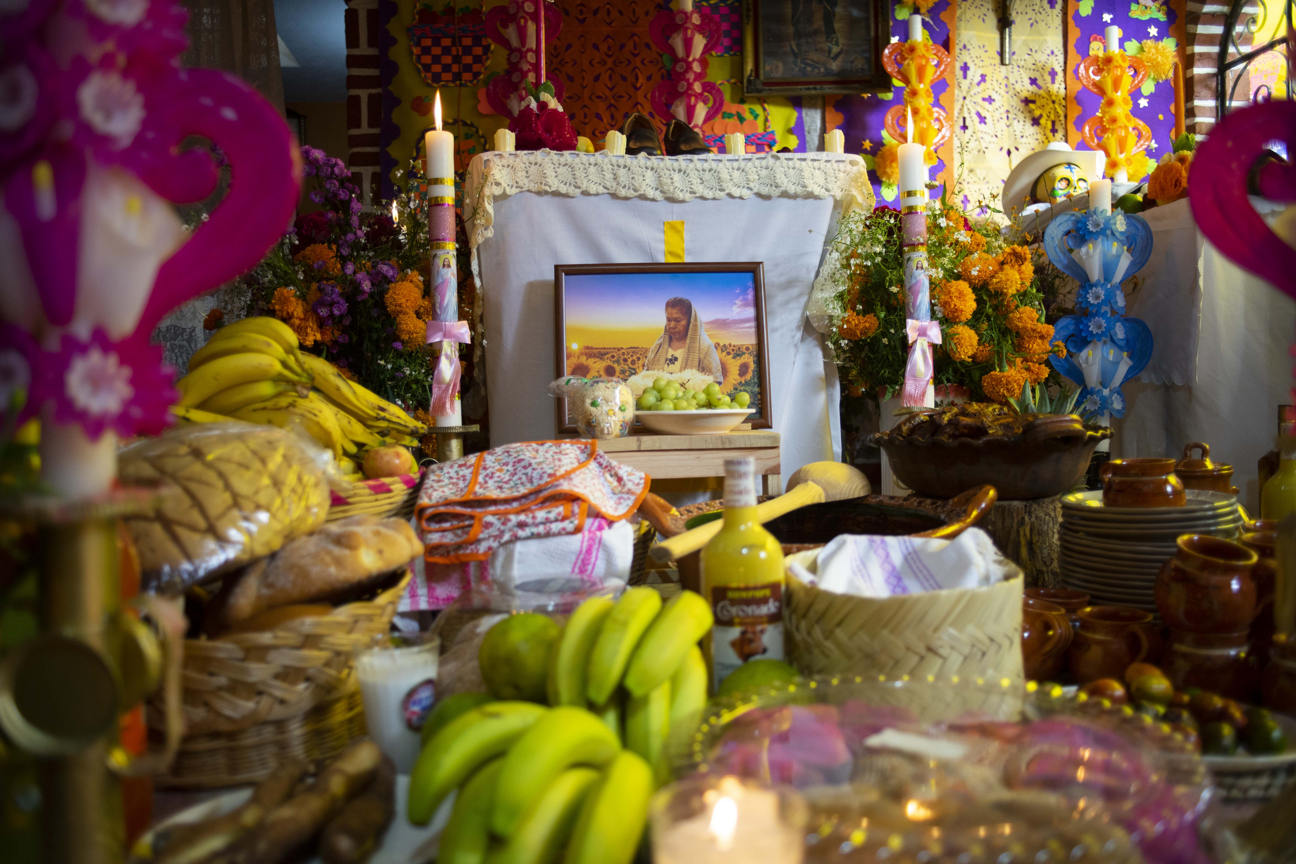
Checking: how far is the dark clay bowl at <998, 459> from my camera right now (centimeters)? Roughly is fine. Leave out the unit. 163
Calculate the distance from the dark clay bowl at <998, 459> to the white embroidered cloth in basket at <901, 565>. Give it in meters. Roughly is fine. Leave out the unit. 0.45
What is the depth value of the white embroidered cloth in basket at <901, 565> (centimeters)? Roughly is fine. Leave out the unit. 126
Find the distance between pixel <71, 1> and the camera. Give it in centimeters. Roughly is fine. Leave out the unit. 75
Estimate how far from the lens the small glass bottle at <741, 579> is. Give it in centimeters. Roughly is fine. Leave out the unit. 109
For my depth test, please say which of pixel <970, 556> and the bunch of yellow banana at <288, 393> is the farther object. bunch of yellow banana at <288, 393>
